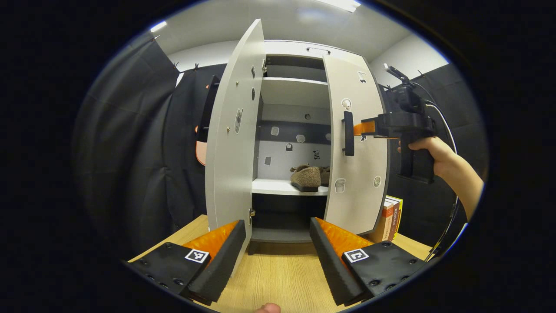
Query: Which object has the greater depth, the point at (x=312, y=161) or the point at (x=255, y=72)? Return JSON.
Result: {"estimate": "point at (x=312, y=161)"}
Query: What's the range from the camera to the point at (x=180, y=121) (inches)? No need to be exact. Return JSON.
Result: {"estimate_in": 31}
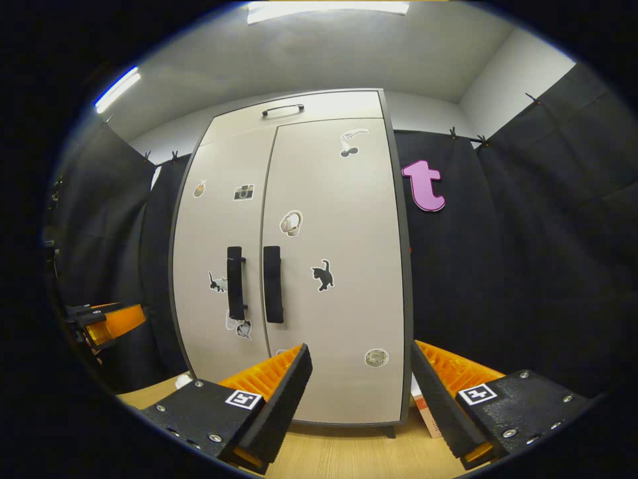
Query: Which object has the greater depth, the point at (x=506, y=306) or the point at (x=535, y=241)? Return JSON.
Result: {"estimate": "point at (x=506, y=306)"}
Query: What's the range from the camera to the point at (x=358, y=320) (inches)? No need to be exact. Return JSON.
Result: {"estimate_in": 13}
